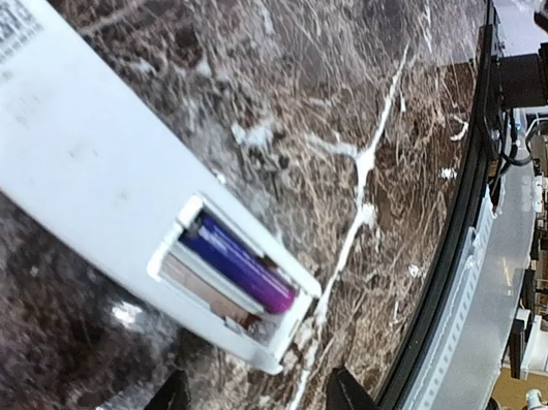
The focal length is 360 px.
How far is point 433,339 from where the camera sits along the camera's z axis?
24.9 cm

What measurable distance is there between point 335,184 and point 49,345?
0.411 feet

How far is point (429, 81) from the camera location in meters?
0.23

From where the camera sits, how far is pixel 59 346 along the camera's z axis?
0.261 ft

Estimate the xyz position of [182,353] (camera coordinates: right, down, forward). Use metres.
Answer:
(-0.029, 0.049, 0.106)

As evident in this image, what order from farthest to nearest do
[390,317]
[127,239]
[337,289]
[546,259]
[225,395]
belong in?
[546,259] > [390,317] > [337,289] > [225,395] > [127,239]

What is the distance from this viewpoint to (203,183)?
3.39 inches

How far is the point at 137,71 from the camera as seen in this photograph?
0.301 ft

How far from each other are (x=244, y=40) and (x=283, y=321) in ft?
0.32

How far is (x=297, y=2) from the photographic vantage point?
13.4cm

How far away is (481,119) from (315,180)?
0.25 metres

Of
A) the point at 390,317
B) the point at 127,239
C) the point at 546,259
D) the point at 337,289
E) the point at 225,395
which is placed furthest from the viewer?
the point at 546,259

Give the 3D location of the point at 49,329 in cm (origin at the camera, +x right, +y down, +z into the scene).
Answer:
(-6.0, 3.4, 7.8)

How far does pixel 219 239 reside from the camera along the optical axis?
0.303 feet

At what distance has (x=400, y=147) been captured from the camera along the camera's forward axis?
0.637 ft

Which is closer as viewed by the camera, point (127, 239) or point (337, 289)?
point (127, 239)

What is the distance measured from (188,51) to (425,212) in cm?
18.2

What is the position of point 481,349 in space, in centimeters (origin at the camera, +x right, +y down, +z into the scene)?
(27.1, 18.7, 38.3)

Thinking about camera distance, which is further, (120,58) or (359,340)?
(359,340)

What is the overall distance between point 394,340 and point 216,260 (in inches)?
6.35

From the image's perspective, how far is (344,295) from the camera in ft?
0.54

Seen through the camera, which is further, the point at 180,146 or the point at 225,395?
the point at 225,395

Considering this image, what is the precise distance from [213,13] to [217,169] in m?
0.05
